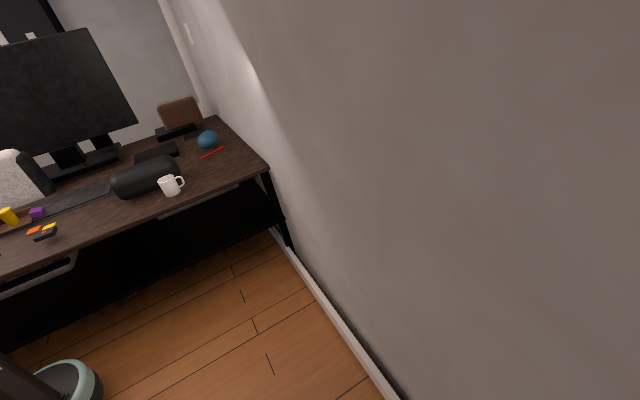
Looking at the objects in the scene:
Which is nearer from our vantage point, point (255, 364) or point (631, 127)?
point (631, 127)

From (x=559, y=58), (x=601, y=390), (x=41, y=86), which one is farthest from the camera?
(x=41, y=86)

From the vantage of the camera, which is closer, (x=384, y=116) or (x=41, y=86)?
(x=384, y=116)

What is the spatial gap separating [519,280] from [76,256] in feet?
7.68

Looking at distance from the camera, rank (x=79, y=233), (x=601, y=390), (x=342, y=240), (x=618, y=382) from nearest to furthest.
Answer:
(x=618, y=382), (x=601, y=390), (x=342, y=240), (x=79, y=233)

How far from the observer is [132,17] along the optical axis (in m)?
3.07

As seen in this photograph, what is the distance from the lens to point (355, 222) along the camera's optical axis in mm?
946

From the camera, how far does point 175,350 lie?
1706mm

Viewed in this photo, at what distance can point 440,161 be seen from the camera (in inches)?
19.85

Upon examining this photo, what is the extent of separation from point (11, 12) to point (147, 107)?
1.23m

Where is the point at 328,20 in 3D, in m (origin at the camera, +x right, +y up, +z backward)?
(0.017, 0.367, -0.617)

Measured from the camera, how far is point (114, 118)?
2275 mm

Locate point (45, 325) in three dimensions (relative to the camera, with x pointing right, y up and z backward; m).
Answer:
(-1.433, -0.655, -1.575)

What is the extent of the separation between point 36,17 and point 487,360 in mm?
4011

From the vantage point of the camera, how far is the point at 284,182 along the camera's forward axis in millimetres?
1572

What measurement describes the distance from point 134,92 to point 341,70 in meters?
3.53

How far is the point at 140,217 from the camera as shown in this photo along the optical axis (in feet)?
4.98

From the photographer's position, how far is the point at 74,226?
5.168 feet

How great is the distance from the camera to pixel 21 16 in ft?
8.61

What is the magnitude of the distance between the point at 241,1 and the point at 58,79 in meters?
1.82

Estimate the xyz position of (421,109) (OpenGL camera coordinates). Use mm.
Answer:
(166, 148, -492)

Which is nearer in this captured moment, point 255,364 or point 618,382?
point 618,382

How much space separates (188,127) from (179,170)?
0.91 m
